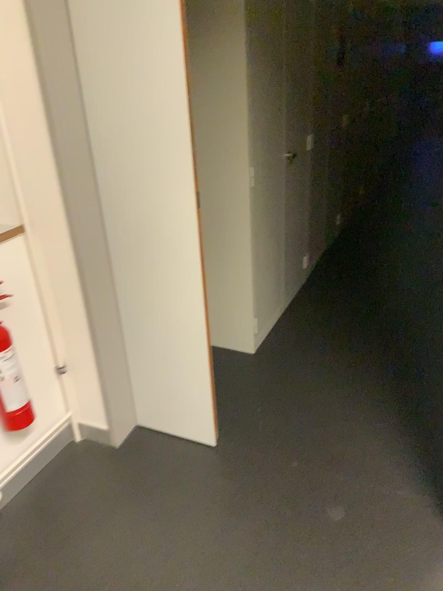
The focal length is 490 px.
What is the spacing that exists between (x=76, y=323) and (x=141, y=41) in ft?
3.32

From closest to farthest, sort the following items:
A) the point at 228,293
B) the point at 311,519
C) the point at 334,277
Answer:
the point at 311,519 → the point at 228,293 → the point at 334,277

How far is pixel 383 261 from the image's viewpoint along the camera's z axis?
3.73m

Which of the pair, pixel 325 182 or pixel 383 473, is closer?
pixel 383 473

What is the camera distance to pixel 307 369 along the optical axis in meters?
2.51

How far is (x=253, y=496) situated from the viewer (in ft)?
5.91

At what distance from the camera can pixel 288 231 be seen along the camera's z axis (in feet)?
9.82

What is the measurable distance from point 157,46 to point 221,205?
39.8 inches

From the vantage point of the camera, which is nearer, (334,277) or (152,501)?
(152,501)

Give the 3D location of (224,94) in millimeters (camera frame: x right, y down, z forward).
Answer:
(14, -848, 2145)

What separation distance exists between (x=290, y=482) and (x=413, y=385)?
0.86 m

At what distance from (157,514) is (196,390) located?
47 centimetres

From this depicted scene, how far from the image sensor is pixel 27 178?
1.67 m

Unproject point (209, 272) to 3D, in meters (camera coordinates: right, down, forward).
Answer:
(-0.06, -0.09, 2.58)

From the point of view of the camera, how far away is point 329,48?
338 centimetres

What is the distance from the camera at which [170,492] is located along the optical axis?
1.84 metres

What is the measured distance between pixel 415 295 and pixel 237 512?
201cm

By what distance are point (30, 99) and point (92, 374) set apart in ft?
3.38

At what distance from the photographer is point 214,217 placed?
2426mm

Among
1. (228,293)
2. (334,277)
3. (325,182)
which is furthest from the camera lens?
(325,182)

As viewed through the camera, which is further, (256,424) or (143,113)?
(256,424)

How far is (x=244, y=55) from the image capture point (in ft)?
6.80

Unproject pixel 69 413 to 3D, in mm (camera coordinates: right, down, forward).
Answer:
(-645, 529, 2094)
